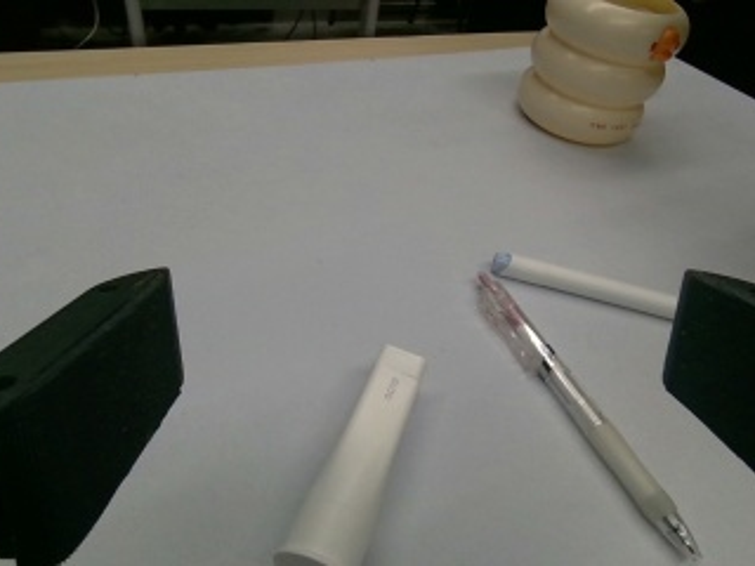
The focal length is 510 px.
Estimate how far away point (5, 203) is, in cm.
25.4
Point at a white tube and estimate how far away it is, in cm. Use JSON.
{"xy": [338, 512], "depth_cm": 15.4}
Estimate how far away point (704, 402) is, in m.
0.087
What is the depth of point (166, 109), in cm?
34.6
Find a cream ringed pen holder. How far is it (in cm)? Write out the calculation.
Position in the image: (607, 41)
Edges: (534, 40), (659, 84)
Apparent size = √((659 − 534)² + (84 − 40)²) = 133 px
True size ≈ 9.7 cm
Distance from the camera = focal length × true size ÷ apparent size = 510 × 9.7 ÷ 133 = 37.2 cm
